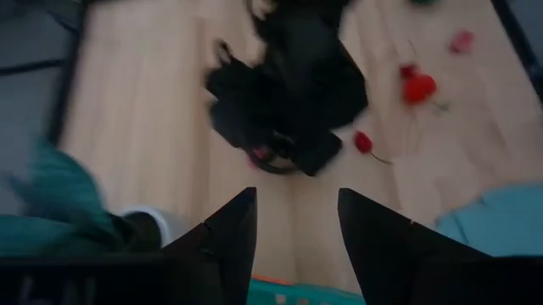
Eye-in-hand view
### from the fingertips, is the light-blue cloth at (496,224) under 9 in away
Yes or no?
no

